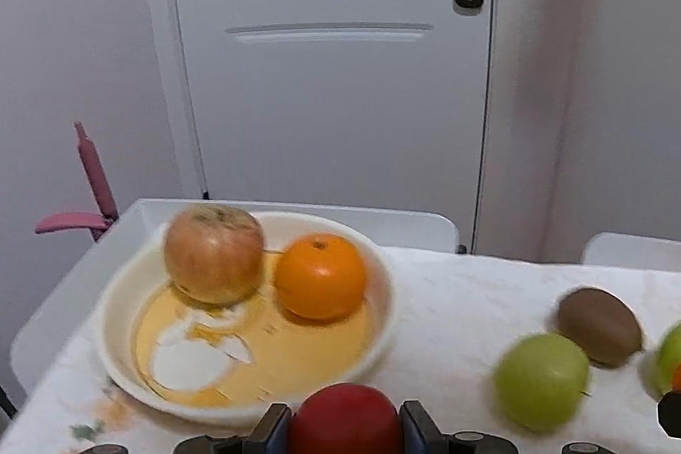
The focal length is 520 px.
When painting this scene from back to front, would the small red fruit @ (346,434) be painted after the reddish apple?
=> yes
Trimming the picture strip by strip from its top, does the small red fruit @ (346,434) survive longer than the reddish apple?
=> yes
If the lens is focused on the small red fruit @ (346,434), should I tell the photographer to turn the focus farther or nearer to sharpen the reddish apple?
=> farther
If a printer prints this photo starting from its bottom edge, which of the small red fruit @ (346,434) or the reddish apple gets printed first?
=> the small red fruit
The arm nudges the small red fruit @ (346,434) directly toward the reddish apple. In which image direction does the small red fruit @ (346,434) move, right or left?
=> left
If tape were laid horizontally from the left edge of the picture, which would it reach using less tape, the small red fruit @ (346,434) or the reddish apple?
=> the reddish apple
